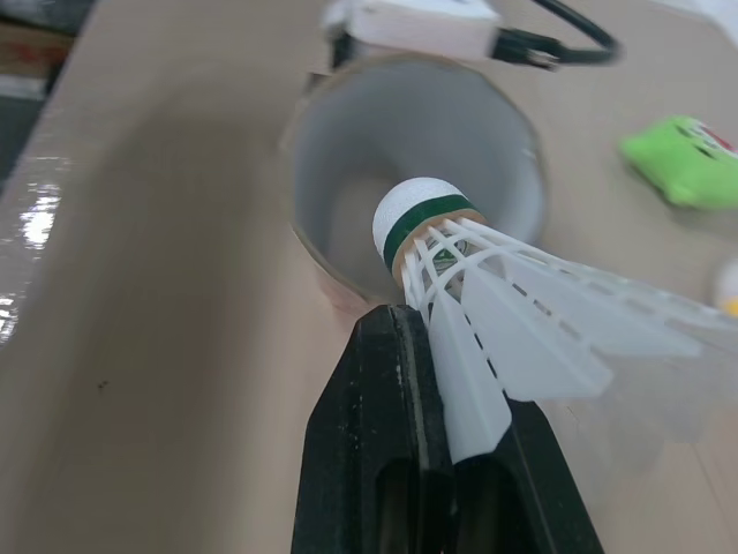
Q1. Next: the point at (x=623, y=161) or the point at (x=494, y=97), which is closer to the camera? Tell me briefly.
A1. The point at (x=494, y=97) is closest.

Q2. Depth reading at the point at (x=423, y=357)? Tell me briefly.
A2. It's about 2.7 in away.

Q3. Give the 3D distance separating the point at (x=321, y=427) and the point at (x=623, y=161). Tell me briefly.
A3. It comes to 16.2 in.

Q4. How far off is the point at (x=54, y=90) from the point at (x=414, y=321)? Tell me briefly.
A4. Around 12.4 in.

